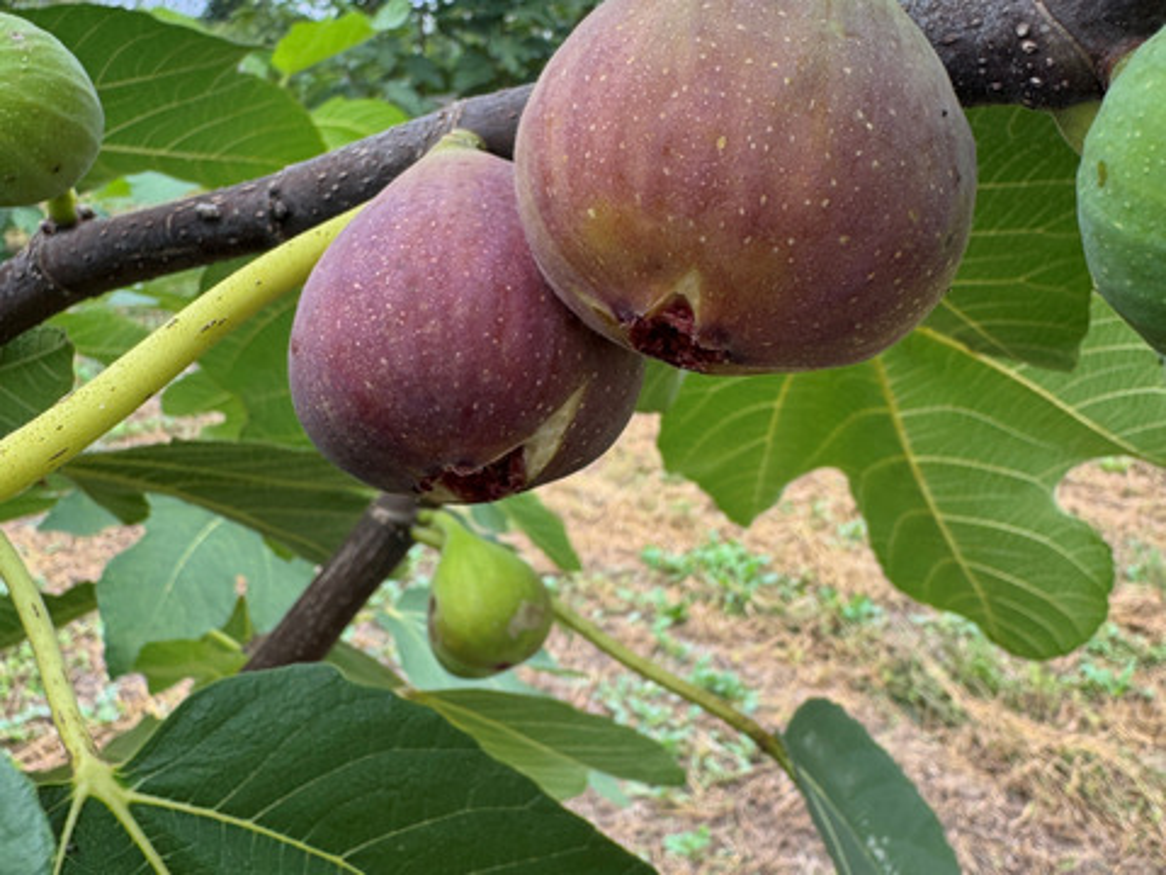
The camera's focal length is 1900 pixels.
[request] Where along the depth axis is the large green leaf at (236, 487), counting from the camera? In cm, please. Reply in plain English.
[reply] The z-distance from the camera to the large green leaf at (236, 487) is 38.7 cm.
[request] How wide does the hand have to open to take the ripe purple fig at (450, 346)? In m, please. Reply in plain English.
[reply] From the image, the width of the ripe purple fig at (450, 346) is estimated at 0.040 m.
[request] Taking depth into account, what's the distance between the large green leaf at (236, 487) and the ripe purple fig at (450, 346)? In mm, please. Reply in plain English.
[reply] distance from the large green leaf at (236, 487) to the ripe purple fig at (450, 346) is roughly 165 mm
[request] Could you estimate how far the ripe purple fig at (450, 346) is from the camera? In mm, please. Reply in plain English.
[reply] The ripe purple fig at (450, 346) is at a depth of 232 mm.
